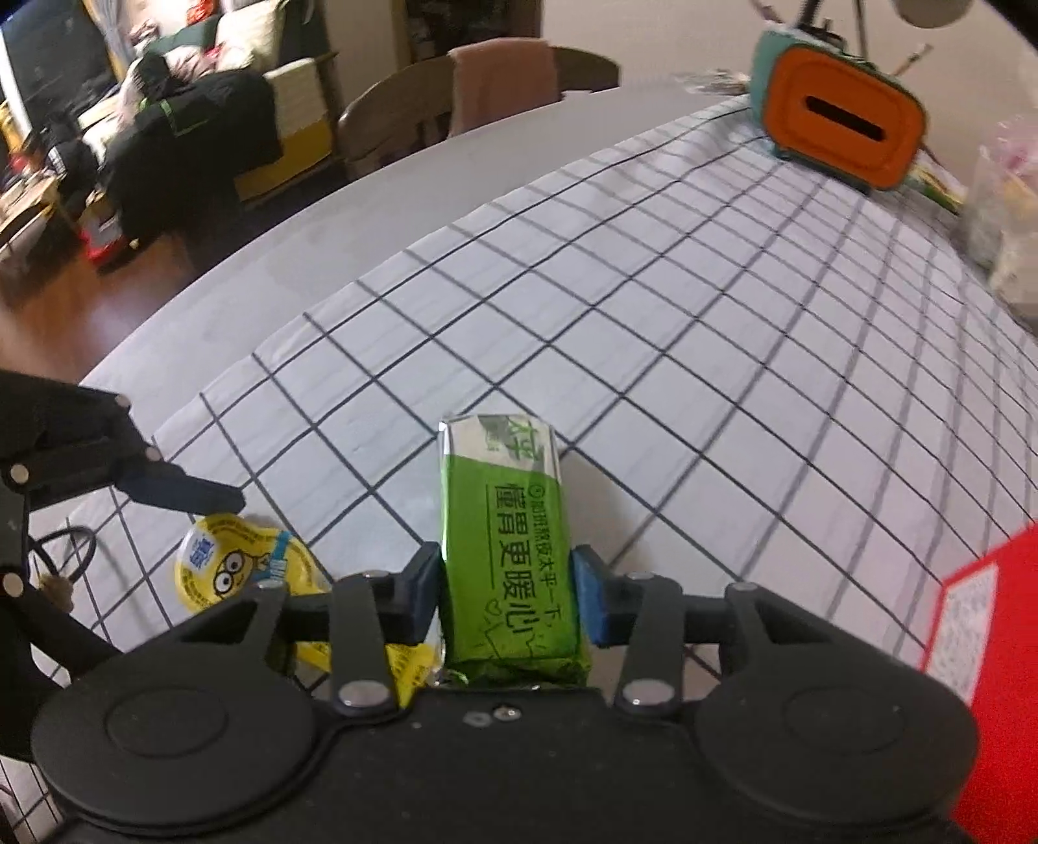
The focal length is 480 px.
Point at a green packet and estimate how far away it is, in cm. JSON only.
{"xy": [510, 619], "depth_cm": 12.4}
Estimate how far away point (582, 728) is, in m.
0.052
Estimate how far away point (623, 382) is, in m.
0.234
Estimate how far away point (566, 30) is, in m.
0.811
